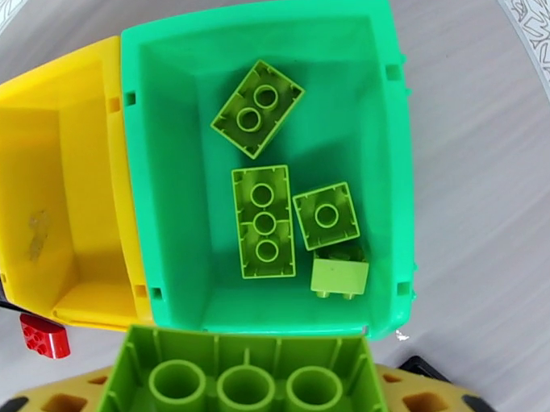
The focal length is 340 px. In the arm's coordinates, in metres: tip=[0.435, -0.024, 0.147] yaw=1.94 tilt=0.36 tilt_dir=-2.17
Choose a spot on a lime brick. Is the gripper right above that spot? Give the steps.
Lime brick: at (244, 388)
Going straight down, the gripper lands at: (293, 270)
Gap right in the image ≈ 0.000 m
Gap up in the image ≈ 0.015 m (as if seen from straight overhead; perspective puts the point's pixel below the landing spot)
Image right, in the arm's axes = (cos(yaw), sin(yaw)) = (cos(1.94), sin(1.94)) = (-0.361, 0.933)
Image up, in the arm's axes = (-sin(yaw), cos(yaw)) = (-0.933, -0.361)
Move = gap right × image right + gap up × image up = 0.000 × (-0.361, 0.933) + 0.015 × (-0.933, -0.361) = (-0.014, -0.005) m
New position = tip + move = (0.435, -0.024) + (-0.014, -0.005) = (0.421, -0.029) m
Distance to move = √((-0.014)² + (-0.005)²) = 0.015 m
Lined up (within 0.02 m)? 0.015 < 0.02, so yes
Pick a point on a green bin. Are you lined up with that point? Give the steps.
Green bin: at (172, 235)
Going straight down, the gripper lands at: (293, 270)
Gap right in the image ≈ -0.055 m
Gap up in the image ≈ 0.028 m
Image right, in the arm's axes = (cos(yaw), sin(yaw)) = (cos(1.94), sin(1.94)) = (-0.361, 0.933)
Image up, in the arm's axes = (-sin(yaw), cos(yaw)) = (-0.933, -0.361)
Move = gap right × image right + gap up × image up = -0.055 × (-0.361, 0.933) + 0.028 × (-0.933, -0.361) = (-0.006, -0.061) m
New position = tip + move = (0.435, -0.024) + (-0.006, -0.061) = (0.429, -0.085) m
Distance to move = √((-0.006)² + (-0.061)²) = 0.061 m
Lined up (within 0.02 m)? 0.061 ≥ 0.02, so no
